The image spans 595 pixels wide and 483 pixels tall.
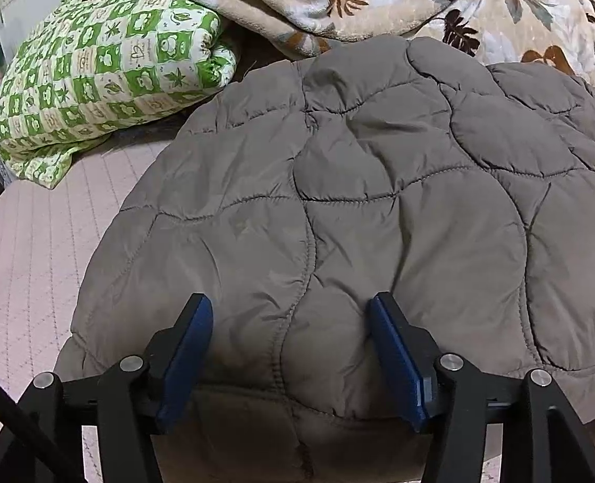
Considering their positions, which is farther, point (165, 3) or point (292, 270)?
point (165, 3)

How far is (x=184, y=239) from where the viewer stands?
0.16 metres

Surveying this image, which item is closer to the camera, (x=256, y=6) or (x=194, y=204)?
(x=194, y=204)

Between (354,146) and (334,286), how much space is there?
90mm

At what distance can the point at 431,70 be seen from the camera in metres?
0.20

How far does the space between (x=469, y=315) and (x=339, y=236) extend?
63 millimetres

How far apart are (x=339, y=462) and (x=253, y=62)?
44.7 cm

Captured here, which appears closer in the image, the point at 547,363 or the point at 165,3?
the point at 547,363

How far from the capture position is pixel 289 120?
21.1cm

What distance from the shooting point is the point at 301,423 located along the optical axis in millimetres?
98

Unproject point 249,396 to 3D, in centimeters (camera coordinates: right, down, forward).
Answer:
(-1.7, 5.5, 10.5)

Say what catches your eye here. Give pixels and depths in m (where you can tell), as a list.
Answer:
- pink quilted bed cover (7,264)
- grey quilted coat (373,201): 0.145 m
- green checked quilt (106,76): 0.313 m

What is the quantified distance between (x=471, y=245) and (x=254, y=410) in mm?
104

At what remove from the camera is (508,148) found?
0.473ft

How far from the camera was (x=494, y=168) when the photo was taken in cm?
13.7

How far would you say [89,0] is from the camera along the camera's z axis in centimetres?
34.8

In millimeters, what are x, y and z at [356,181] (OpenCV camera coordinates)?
(29, -29, 156)

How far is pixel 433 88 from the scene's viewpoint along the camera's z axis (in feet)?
0.63
